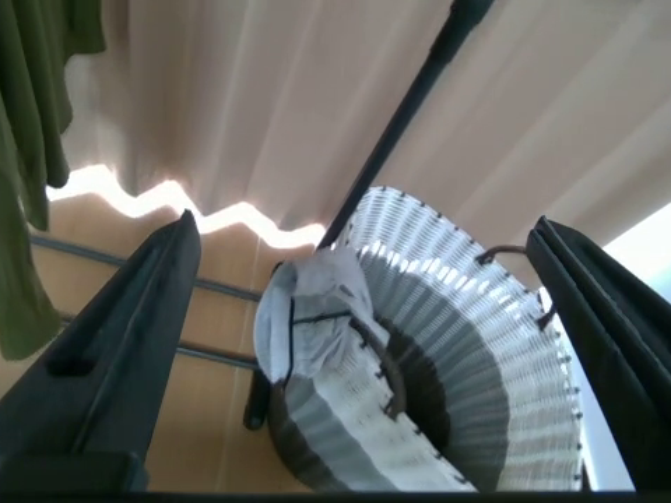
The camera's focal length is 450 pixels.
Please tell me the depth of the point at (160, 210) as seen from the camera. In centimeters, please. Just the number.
105.4
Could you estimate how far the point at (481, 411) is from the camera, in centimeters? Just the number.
81.0
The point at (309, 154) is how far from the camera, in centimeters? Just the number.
100.1
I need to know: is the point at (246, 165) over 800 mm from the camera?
yes
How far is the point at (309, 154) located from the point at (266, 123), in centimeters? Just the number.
12.2
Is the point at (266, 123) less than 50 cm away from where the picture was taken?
no
